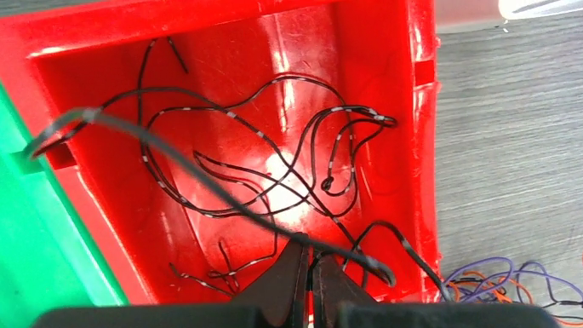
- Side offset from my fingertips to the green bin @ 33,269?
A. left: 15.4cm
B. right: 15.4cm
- A.
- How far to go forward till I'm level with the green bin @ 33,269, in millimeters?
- 19mm.
